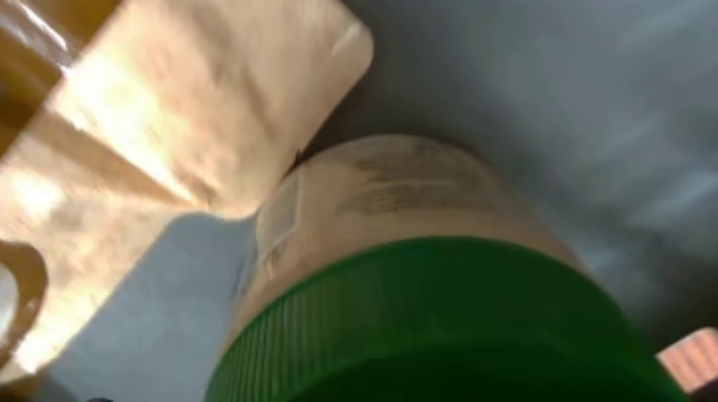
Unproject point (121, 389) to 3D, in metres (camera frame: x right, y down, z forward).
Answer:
(-0.060, 0.047, 0.162)

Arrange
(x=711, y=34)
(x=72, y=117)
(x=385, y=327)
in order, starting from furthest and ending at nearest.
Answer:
1. (x=711, y=34)
2. (x=72, y=117)
3. (x=385, y=327)

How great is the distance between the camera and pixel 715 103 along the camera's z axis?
0.473 feet

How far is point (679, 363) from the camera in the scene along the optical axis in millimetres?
143

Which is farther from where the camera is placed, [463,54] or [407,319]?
[463,54]

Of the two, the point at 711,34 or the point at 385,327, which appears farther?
the point at 711,34

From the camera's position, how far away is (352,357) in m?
0.061

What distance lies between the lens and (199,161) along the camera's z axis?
0.423ft

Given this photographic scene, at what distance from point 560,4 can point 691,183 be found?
0.053m

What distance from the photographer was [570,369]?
6.3 centimetres

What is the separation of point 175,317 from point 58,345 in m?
0.029

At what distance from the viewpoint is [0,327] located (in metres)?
0.143

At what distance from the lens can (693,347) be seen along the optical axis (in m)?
0.144

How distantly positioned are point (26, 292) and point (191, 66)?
0.206ft

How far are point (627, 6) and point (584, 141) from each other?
0.030 meters

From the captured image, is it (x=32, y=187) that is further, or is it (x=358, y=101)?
(x=358, y=101)

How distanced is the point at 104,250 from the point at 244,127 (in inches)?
1.65

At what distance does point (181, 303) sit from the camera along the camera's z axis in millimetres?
155

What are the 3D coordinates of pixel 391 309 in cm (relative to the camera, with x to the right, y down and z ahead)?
(0.3, 1.1, 6.6)

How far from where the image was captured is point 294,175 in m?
0.134

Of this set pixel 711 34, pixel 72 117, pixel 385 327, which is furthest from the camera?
pixel 711 34

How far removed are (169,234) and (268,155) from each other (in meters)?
0.033

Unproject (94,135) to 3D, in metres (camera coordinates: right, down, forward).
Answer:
(-0.048, -0.012, 0.118)
